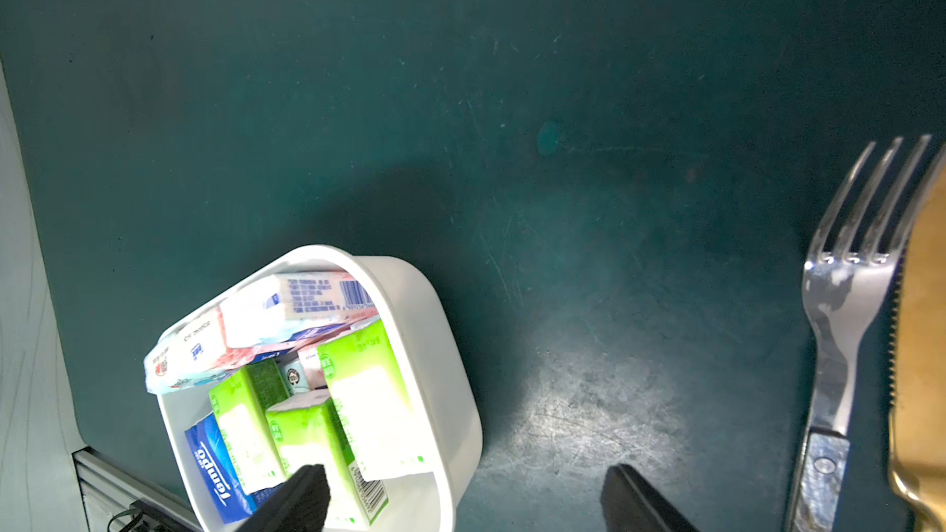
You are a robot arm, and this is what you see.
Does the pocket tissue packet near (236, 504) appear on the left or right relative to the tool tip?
left
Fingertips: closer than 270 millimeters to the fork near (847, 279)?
yes
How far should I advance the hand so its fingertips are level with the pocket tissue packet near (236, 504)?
0.101 meters
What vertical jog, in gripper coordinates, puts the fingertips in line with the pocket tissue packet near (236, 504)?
down 0.154 meters
